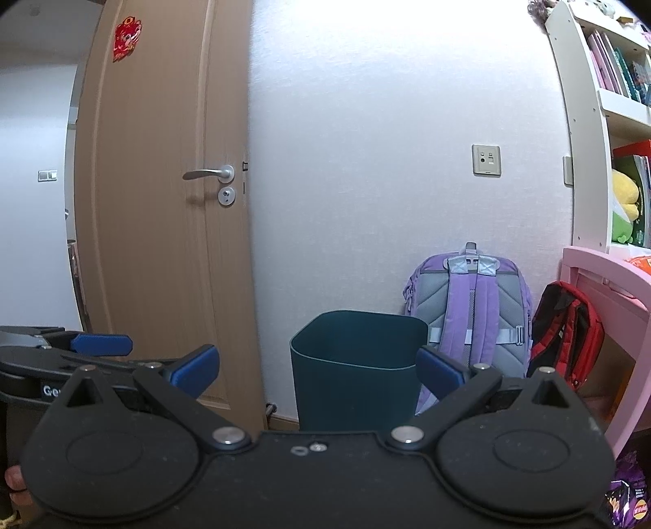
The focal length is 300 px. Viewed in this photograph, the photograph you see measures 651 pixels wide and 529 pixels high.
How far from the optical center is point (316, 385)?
43.4 centimetres

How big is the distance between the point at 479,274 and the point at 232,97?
830mm

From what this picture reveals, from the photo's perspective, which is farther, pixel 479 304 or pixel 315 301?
pixel 315 301

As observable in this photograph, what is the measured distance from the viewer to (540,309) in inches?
26.45

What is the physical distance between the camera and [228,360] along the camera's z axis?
93.1cm

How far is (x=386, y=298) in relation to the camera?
0.88 m

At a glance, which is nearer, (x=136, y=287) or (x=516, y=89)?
(x=516, y=89)

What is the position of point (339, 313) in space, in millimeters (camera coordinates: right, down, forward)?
(38, 76, 623)

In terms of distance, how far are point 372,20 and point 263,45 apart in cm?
38.3

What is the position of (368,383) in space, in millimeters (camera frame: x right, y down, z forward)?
(65, 148, 400)

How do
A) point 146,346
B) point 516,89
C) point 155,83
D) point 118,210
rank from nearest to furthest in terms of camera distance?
1. point 516,89
2. point 155,83
3. point 118,210
4. point 146,346

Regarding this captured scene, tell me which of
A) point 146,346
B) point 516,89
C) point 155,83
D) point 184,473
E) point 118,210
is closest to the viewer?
point 184,473

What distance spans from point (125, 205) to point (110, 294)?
1.141 feet

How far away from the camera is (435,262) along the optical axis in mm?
737

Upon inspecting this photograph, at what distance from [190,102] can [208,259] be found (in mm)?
493

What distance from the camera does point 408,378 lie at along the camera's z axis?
0.39 m

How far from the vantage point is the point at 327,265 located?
91.9 cm

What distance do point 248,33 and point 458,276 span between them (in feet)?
3.07

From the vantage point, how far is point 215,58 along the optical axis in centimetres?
70.9

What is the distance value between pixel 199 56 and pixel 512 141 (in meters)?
0.96

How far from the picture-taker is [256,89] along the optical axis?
85.7 centimetres

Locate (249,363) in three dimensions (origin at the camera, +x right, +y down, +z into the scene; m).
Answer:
(-0.232, 0.280, 0.930)
